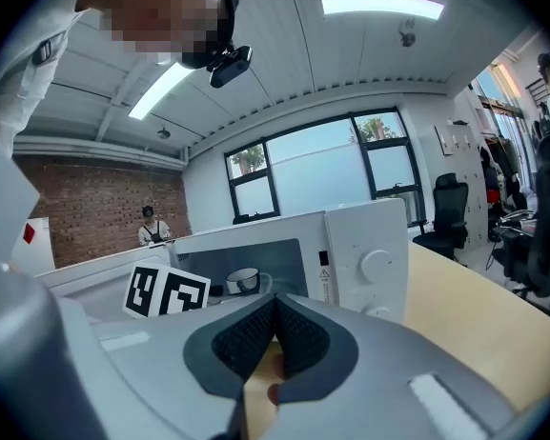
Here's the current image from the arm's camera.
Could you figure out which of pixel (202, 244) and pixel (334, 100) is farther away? Pixel (334, 100), I'd say.
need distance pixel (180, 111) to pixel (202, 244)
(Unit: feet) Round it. It's about 9 ft.
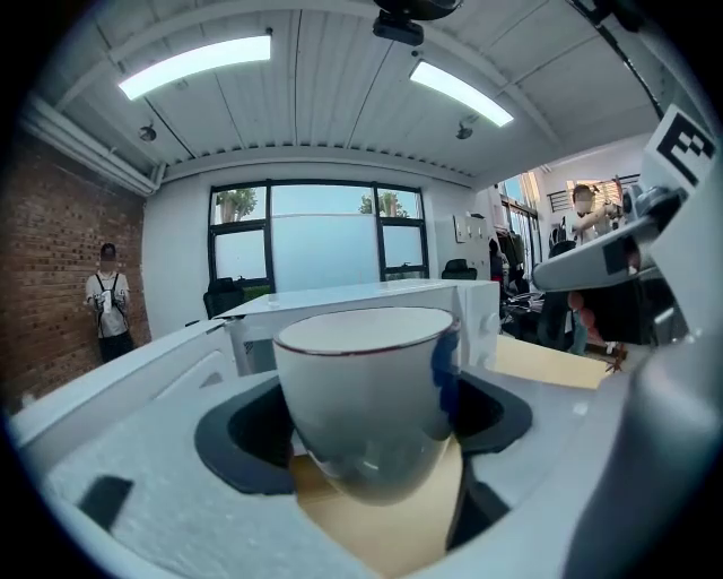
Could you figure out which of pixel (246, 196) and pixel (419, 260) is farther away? Pixel (419, 260), I'd say.
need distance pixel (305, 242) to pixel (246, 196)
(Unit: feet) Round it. It's about 4 ft.
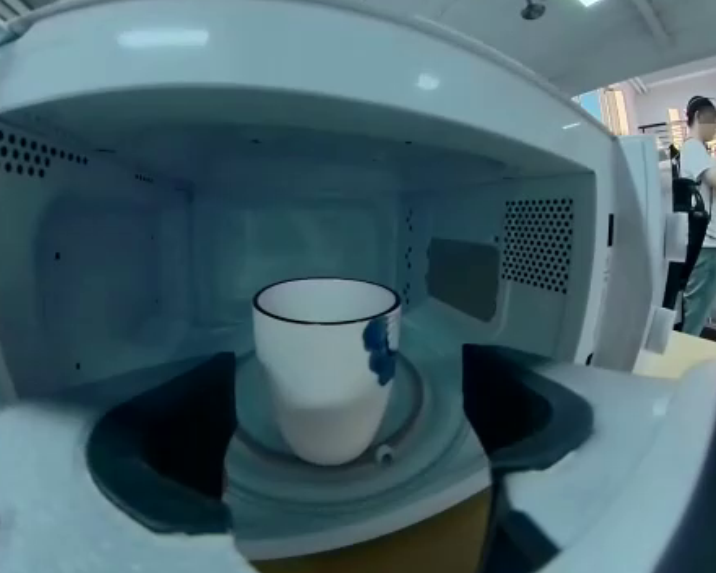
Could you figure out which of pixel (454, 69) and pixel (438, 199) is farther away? Pixel (438, 199), I'd say.
